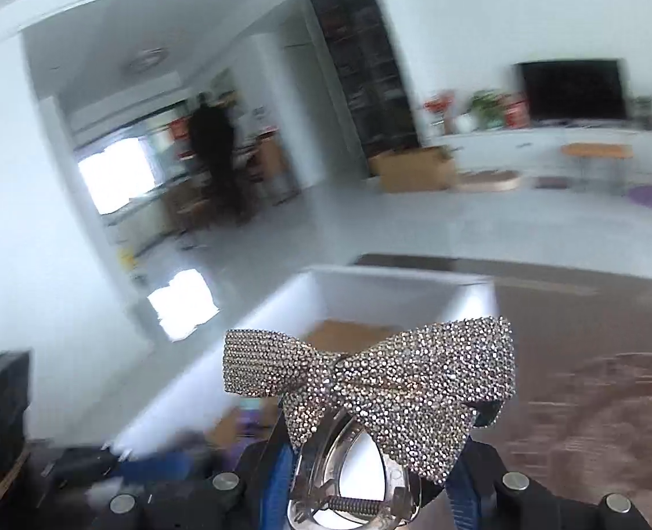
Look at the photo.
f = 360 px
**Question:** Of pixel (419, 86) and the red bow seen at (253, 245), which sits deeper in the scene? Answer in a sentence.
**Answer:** This photo doesn't show any red bow.

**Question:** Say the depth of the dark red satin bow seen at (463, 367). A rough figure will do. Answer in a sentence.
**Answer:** No dark red satin bow in view, so I can't say.

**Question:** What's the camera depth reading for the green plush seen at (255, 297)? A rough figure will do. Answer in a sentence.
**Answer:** No green plush in view, so I can't say.

